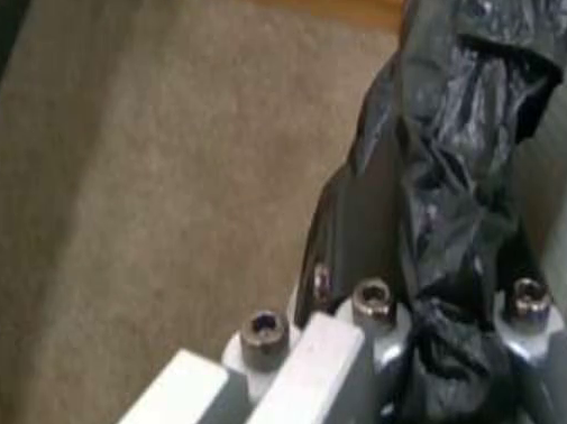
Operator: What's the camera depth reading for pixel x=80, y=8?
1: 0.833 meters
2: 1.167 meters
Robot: 1
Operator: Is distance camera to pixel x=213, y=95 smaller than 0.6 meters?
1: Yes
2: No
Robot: 2
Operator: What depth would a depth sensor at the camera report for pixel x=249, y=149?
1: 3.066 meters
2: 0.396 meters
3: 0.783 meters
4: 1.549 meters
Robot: 3
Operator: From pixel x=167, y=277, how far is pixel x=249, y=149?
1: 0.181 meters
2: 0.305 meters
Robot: 1
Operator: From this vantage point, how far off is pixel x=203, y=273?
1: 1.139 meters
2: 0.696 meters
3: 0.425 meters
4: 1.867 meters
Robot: 2
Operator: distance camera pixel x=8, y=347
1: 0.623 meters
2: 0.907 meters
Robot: 1
